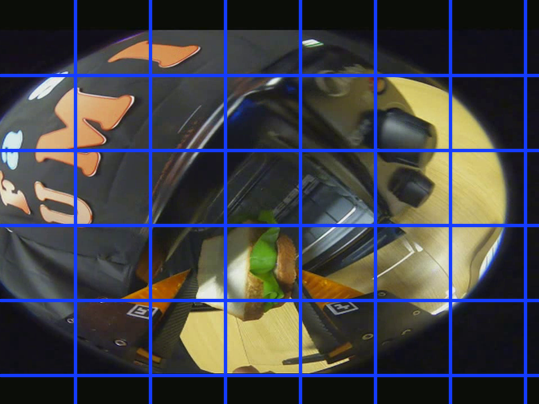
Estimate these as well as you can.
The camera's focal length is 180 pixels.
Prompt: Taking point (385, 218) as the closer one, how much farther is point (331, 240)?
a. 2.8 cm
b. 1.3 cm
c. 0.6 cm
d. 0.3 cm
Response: a

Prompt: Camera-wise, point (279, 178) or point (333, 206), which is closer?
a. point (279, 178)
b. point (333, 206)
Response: b

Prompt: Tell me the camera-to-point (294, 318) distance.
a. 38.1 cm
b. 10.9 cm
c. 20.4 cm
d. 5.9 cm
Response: c

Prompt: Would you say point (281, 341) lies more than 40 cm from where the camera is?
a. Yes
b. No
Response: b

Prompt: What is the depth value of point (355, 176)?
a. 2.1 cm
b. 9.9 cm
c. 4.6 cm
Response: b

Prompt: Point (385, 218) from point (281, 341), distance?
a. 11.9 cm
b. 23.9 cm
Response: b

